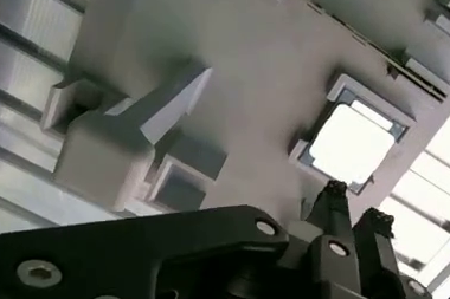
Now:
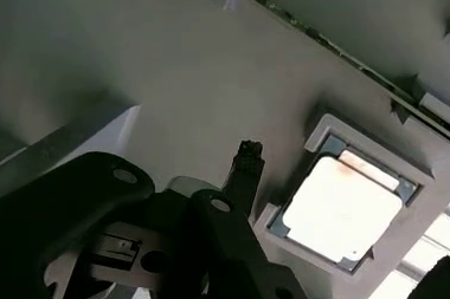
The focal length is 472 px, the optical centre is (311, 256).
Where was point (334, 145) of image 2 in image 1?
[347, 97]
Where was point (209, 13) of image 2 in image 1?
[264, 4]
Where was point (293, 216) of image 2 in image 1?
[316, 149]
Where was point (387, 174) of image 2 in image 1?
[384, 118]
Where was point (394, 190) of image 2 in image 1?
[389, 130]
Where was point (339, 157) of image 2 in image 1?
[350, 105]
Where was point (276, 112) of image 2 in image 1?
[307, 74]
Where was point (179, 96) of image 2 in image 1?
[240, 61]
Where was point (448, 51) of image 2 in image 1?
[426, 31]
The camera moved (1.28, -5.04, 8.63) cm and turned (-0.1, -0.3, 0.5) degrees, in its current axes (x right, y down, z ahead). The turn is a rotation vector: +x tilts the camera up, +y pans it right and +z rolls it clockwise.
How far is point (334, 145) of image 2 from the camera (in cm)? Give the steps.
Same point in image 1: (347, 97)
Lens distortion: small
With the camera's turn undone = (347, 97) rotated by (0.1, 0.3, -0.5) degrees = (348, 96)
Shift in y = 96 - 145 = -49 px
Pixels from centre = 96 - 256 = -160 px
Depth = (focal length * move down - pixels from centre * move ahead) / shift = (472 * (-5.04) - (-160) * 8.63) / (-49) = (-2378.88 - (-1380.8)) / (-49) = -998.08 / (-49) = 20.4 cm
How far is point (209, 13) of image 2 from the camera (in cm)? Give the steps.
Same point in image 1: (264, 4)
Lens distortion: small
With the camera's turn undone = (264, 4) rotated by (0.1, 0.3, -0.5) degrees = (264, 3)
Shift in x = 264 - 209 = 55 px
Pixels from centre = 264 - 311 = -47 px
Depth = (focal length * move right - pixels from centre * move ahead) / shift = (472 * 1.28 - (-47) * 8.63) / 55 = (604.16 - (-405.61)) / 55 = 1009.77 / 55 = 18.4 cm
